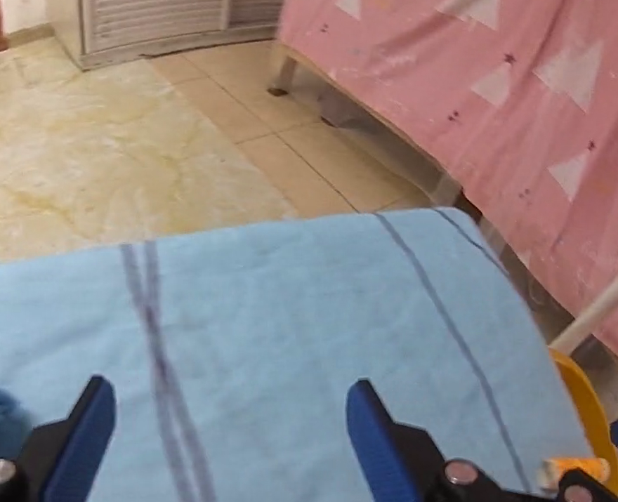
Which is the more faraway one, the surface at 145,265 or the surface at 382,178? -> The surface at 382,178.
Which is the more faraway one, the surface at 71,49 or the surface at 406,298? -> The surface at 71,49.
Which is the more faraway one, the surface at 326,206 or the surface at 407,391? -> The surface at 326,206.
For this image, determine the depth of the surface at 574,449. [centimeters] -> 21.6 centimetres.
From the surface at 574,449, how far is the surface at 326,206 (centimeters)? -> 126.9 centimetres.
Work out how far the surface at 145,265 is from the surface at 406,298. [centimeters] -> 15.2 centimetres.
